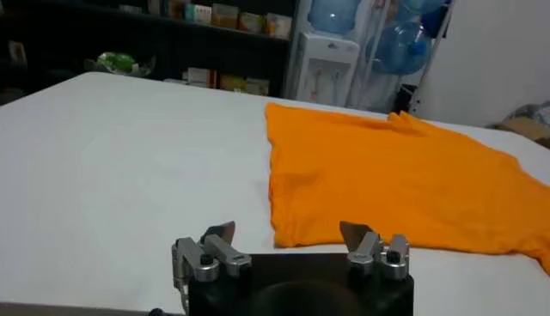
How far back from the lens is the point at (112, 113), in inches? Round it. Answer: about 21 inches
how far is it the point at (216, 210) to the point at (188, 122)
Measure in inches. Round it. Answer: about 10 inches
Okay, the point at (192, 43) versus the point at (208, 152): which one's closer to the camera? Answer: the point at (208, 152)
